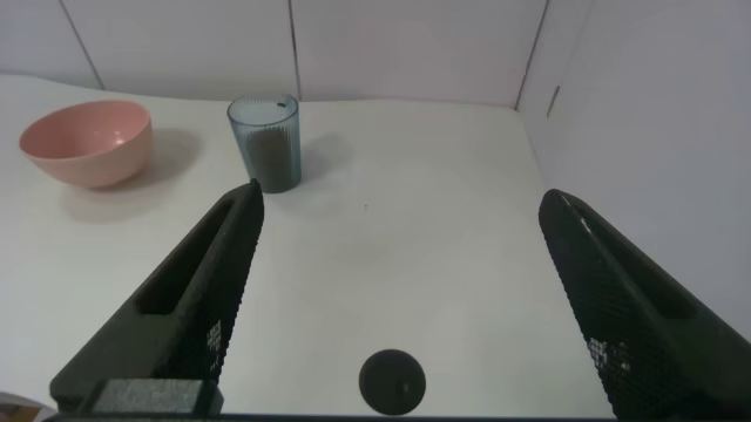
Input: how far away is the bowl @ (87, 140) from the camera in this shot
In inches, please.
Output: The bowl @ (87, 140) sits about 21.2 inches away.
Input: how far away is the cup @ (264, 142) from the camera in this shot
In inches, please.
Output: The cup @ (264, 142) sits about 17.6 inches away.
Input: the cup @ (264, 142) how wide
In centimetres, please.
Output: Maybe 7.5 centimetres.
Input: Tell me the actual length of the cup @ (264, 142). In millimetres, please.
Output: About 125 millimetres, I think.
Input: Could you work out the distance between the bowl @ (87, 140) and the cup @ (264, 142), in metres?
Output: About 0.296 metres.
